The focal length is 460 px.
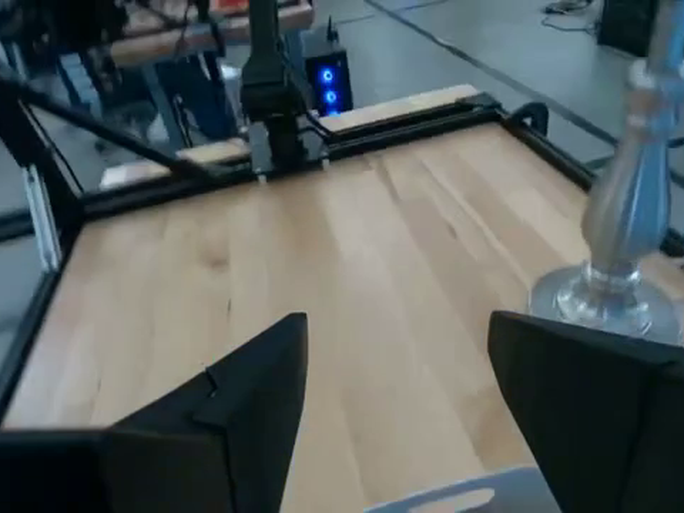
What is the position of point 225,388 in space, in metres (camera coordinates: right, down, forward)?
(-0.017, 0.019, 0.068)

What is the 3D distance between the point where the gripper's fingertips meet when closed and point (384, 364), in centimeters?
35.0

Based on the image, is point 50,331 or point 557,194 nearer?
point 50,331

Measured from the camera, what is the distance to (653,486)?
0.06m

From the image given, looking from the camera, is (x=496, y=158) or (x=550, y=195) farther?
(x=496, y=158)

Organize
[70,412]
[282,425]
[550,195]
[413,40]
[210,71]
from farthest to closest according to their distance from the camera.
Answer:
[413,40]
[210,71]
[550,195]
[70,412]
[282,425]

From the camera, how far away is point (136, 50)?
1.88 m

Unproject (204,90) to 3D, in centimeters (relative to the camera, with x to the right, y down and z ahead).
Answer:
(-62.4, -75.7, 212.8)

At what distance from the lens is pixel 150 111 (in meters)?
2.36

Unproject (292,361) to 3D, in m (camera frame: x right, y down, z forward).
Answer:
(-0.009, 0.020, 0.089)

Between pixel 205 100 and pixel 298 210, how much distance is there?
1.70 metres

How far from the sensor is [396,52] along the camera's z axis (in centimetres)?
382.9

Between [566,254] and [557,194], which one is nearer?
[566,254]

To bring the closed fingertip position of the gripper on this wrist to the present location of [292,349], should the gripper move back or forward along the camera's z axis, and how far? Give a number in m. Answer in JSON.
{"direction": "back", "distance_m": 0.021}

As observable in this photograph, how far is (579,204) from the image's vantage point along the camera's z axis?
590mm

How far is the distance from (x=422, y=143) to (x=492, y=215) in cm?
24.2

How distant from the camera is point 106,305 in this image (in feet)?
1.93

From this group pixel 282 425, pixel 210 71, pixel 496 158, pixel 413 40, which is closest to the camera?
pixel 282 425

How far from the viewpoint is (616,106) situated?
8.424 ft

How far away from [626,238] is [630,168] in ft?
0.18

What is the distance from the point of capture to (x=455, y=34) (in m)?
4.07

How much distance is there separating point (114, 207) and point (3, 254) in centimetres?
17.6

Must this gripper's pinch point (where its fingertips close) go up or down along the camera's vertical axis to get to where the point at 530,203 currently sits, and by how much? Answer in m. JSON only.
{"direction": "up", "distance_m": 0.090}

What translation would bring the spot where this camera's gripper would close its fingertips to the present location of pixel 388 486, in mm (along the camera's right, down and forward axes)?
(21, 160, 247)

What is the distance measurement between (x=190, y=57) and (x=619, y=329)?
2.11 m

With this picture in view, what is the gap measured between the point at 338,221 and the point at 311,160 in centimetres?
17.1

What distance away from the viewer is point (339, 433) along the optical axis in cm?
39.8
